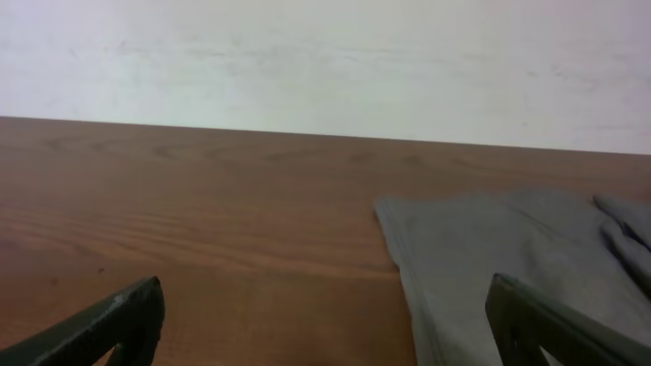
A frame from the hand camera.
| the surface at 213,104 vs the surface at 321,179 nearer | The surface at 321,179 |
| the surface at 232,64 vs the surface at 244,269 nearer | The surface at 244,269 |
| the surface at 339,23 z-depth | 51 centimetres |
| depth reading for the surface at 561,31 | 49 centimetres |
| viewer distance to the surface at 483,75 | 53 centimetres |
| d(the surface at 244,269, the surface at 213,104) | 38 centimetres |
